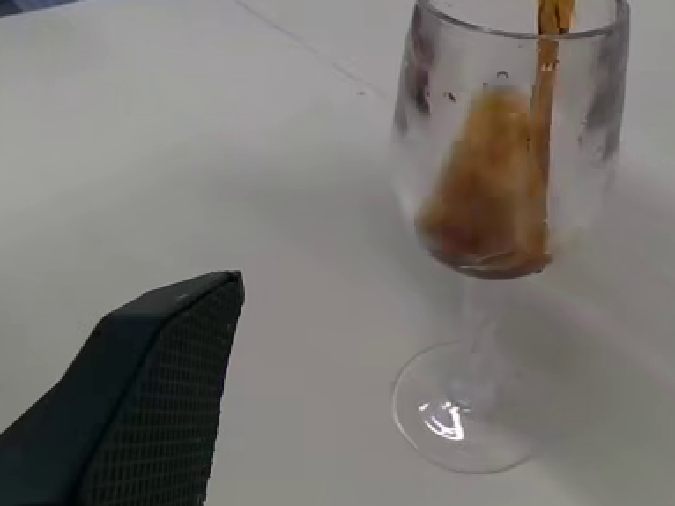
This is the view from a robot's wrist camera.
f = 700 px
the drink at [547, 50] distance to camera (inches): 6.7
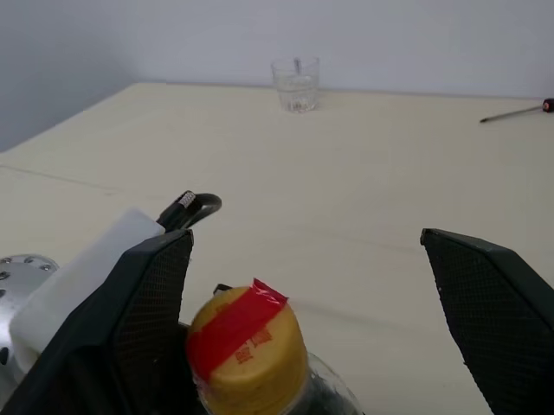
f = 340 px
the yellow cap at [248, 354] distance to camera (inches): 3.2
